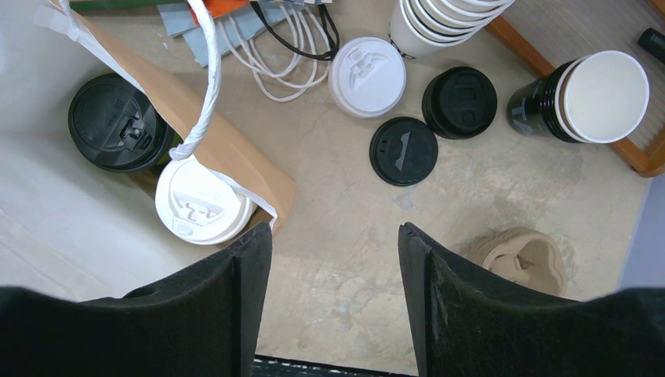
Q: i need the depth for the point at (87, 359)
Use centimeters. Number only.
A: 4.5
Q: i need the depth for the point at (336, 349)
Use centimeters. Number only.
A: 47.7
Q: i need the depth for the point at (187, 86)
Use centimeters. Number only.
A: 41.3
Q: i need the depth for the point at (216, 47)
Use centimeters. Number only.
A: 9.7
